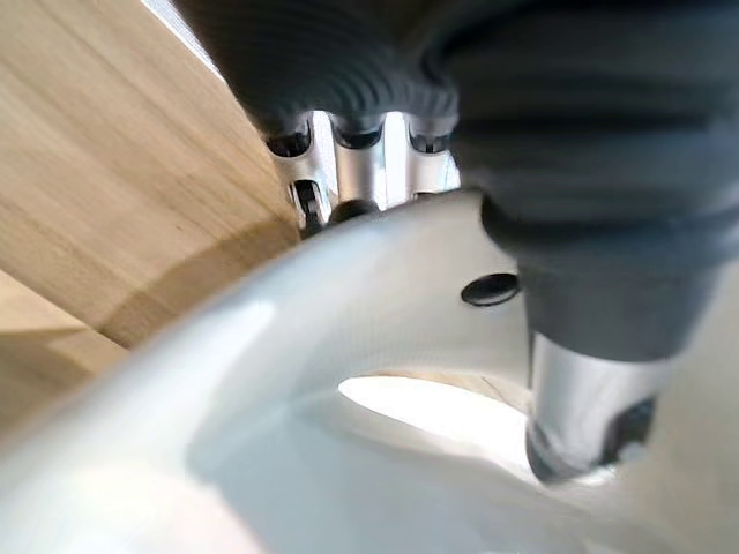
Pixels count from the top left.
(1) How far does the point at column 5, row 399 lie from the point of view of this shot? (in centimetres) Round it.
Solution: ~13 cm
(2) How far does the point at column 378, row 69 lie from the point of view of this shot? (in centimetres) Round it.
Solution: ~7 cm
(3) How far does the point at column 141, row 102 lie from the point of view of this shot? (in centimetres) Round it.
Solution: ~9 cm
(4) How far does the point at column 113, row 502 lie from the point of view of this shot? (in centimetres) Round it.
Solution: ~10 cm
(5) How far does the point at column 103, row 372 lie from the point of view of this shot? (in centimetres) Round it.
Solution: ~11 cm
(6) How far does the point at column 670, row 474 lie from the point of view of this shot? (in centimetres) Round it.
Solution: ~10 cm
